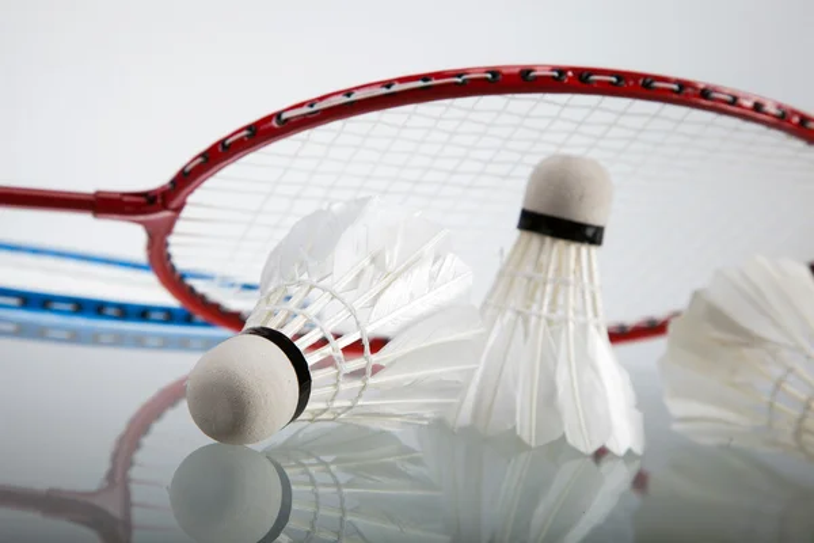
**Question:** In three-dimensional space, how far apart are the shuttlecock cork base at pixel (248,387) and point (510,258)?
**Answer:** My estimate is 10.1 centimeters.

**Question:** In three-dimensional space, how far apart are the standing shuttlecock at pixel (554,325) and point (221,406)?
**Answer:** My estimate is 10.7 centimeters.

**Question:** In three-dimensional space, how far apart are point (733,402) and point (768,428)?
**Answer:** My estimate is 1.3 centimeters.

